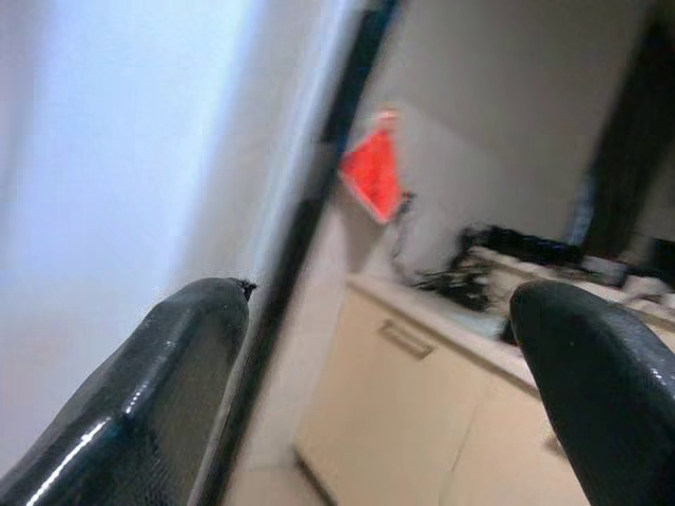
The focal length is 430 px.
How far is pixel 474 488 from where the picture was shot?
84.6cm

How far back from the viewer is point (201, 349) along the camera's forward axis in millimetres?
73

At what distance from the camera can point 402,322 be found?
3.122 feet

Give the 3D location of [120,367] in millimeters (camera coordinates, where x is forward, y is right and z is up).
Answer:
(62, -32, -16)

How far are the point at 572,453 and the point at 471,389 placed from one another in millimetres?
853

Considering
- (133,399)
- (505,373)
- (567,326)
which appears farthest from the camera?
(505,373)

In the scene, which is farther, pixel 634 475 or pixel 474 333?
pixel 474 333

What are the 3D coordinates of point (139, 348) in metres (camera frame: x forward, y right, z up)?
(0.065, -0.031, -0.014)

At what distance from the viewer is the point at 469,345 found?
878 mm

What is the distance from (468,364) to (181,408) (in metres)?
0.878

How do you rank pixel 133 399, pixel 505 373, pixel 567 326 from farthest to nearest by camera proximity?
pixel 505 373 → pixel 567 326 → pixel 133 399

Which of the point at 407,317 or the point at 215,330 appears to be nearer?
the point at 215,330

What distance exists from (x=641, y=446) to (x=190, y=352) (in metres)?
0.068

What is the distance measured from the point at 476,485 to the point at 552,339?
2.974ft

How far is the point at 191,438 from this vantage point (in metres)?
0.073

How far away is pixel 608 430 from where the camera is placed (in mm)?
68

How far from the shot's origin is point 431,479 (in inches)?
34.55

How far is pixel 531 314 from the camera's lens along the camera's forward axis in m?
0.091

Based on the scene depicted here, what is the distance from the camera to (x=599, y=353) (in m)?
0.070

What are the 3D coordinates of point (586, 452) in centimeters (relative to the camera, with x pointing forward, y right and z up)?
(7.4, 4.1, -3.4)

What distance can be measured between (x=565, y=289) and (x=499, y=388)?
0.846 meters

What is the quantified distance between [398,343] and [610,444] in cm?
89.9

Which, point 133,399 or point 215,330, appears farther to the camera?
point 215,330
